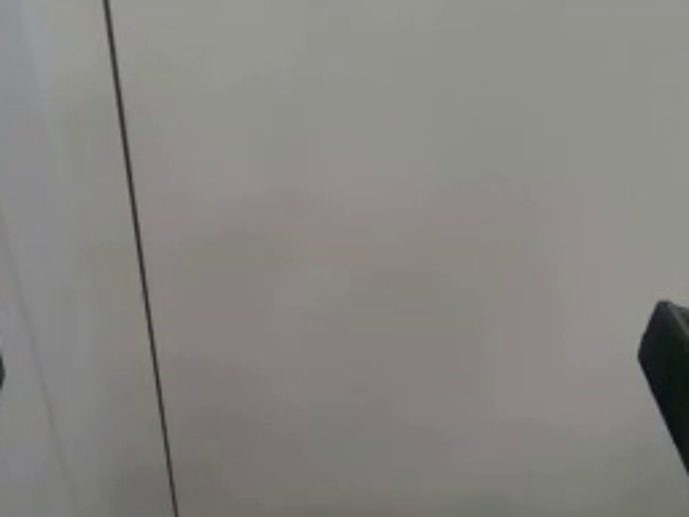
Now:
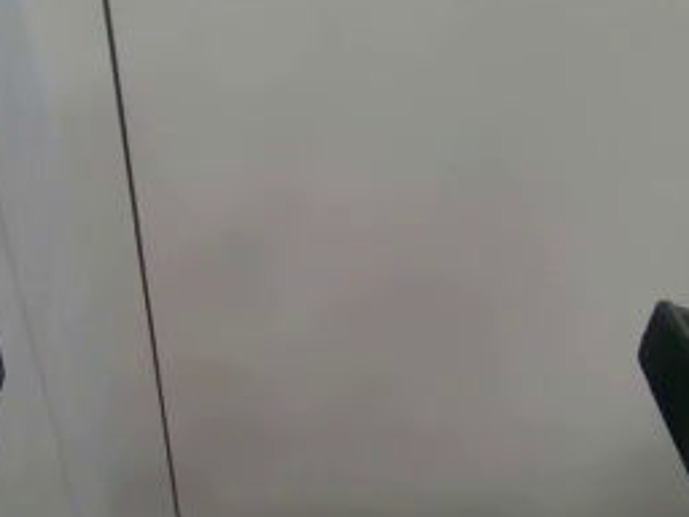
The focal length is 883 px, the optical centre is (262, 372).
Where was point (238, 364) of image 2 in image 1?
[241, 423]
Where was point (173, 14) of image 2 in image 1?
[185, 122]
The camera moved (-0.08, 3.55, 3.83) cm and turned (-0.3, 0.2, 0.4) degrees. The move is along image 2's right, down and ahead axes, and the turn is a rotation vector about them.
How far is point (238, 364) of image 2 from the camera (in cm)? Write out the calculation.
In image 1: (241, 423)
Lens distortion: small
Without the rotation = (241, 423) rotated by (0.3, -0.2, -0.4) degrees = (238, 419)
Shift in y = 419 - 364 = 55 px
Pixels from centre = 419 - 372 = 47 px
Depth = (focal length × move down - pixels from centre × move ahead) / shift = (883 × 3.55 - 47 × 3.83) / 55 = (3134.65 - 180.01) / 55 = 2954.64 / 55 = 53.7 cm
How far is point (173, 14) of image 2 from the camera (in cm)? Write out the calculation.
In image 1: (185, 122)
Lens distortion: small
Without the rotation = (185, 122) rotated by (0.3, -0.2, -0.4) degrees = (180, 117)
Shift in y = 117 - 14 = 103 px
Pixels from centre = 117 - 372 = -255 px
Depth = (focal length × move down - pixels from centre × move ahead) / shift = (883 × 3.55 - (-255) × 3.83) / 103 = (3134.65 - (-976.65)) / 103 = 4111.3 / 103 = 39.9 cm
